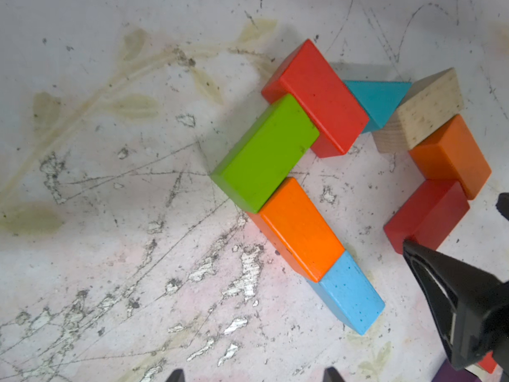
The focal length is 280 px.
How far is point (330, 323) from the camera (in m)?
0.225
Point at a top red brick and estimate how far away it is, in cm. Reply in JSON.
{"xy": [306, 77], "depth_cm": 16.0}
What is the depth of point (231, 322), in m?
0.195
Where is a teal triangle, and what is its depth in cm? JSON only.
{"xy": [378, 97], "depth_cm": 17.9}
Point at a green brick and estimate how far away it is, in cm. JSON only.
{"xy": [267, 152], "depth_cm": 15.7}
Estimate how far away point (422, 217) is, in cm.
21.3
